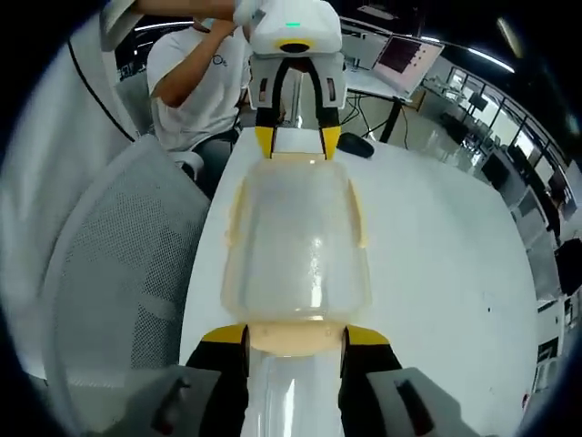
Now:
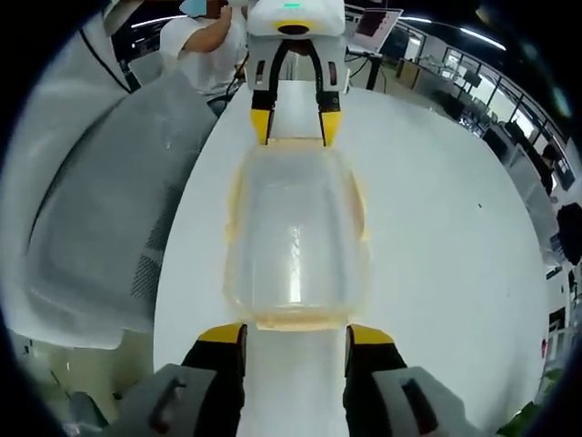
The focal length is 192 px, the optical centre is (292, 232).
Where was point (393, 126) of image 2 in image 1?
[421, 215]
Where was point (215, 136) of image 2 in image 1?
[206, 244]
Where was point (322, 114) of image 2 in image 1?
moved
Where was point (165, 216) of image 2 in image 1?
[165, 357]
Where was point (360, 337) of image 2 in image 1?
on the gripper
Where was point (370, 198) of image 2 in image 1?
hidden
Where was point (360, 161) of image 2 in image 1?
[383, 298]
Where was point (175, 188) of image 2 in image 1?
[168, 322]
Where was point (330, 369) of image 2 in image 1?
out of view
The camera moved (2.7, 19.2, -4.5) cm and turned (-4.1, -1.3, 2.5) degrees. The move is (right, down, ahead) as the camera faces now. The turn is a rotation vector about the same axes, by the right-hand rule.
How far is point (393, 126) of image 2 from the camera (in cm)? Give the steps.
In image 1: (421, 215)
Lens distortion: too large to triangulate
Depth by eye ≈ 37.5 cm
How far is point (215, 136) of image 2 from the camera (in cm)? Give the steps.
In image 1: (206, 244)
Lens distortion: too large to triangulate
Depth by eye ≈ 31.9 cm
